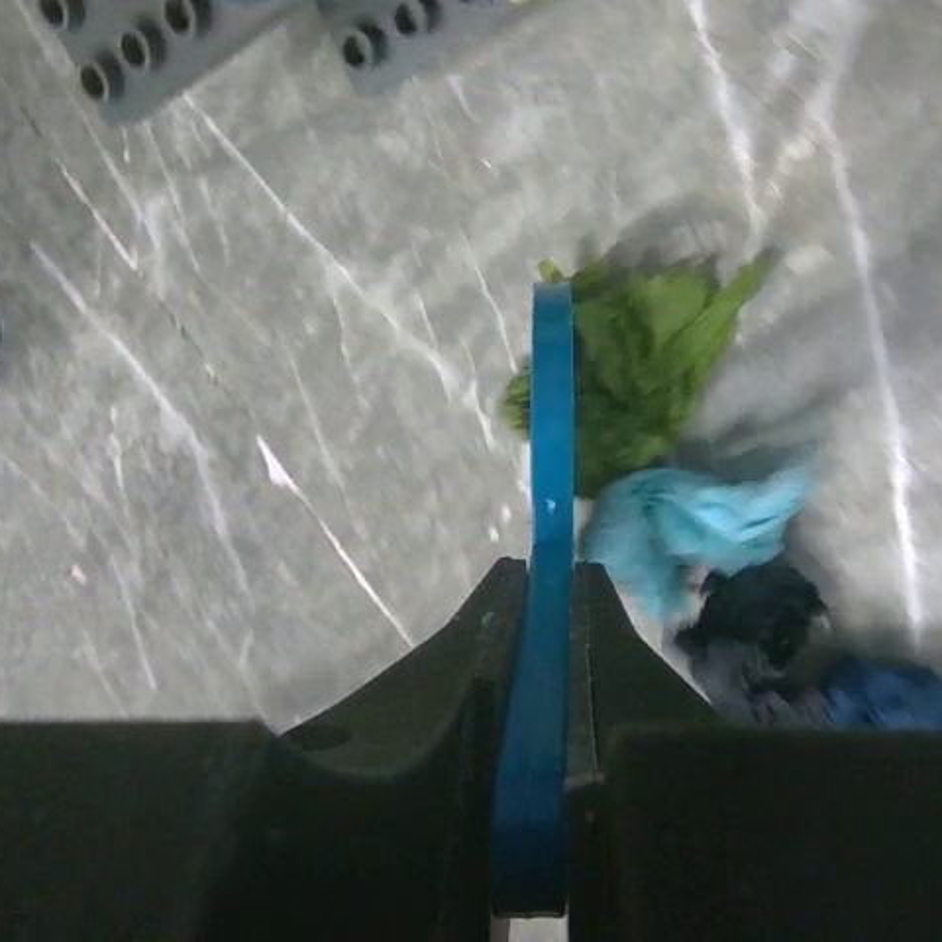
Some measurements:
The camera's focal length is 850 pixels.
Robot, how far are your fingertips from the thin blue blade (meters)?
0.066m.
